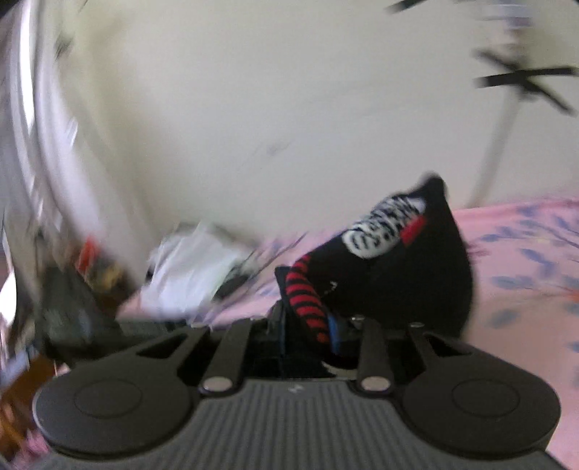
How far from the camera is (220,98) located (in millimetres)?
470

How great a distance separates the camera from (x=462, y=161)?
0.35m

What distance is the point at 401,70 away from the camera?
0.33 metres

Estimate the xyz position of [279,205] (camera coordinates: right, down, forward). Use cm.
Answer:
(-3.2, -7.2, 54.1)

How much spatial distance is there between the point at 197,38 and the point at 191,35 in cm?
2.2

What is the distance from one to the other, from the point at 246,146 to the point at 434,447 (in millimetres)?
534

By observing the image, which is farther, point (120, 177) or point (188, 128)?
point (120, 177)

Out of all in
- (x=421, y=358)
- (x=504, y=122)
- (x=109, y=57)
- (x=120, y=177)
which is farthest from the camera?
(x=120, y=177)

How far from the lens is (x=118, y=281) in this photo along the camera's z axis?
2.548 ft

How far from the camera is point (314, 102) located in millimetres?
409

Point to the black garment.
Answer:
(398, 274)

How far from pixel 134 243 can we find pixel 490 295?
966 mm

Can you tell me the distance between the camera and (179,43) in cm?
43.3

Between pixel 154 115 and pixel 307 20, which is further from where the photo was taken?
pixel 154 115

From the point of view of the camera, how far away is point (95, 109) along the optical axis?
0.64 m

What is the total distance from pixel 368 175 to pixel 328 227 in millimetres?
134

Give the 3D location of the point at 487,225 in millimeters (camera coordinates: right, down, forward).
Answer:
(330, -28, 379)

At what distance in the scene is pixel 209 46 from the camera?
0.42 metres
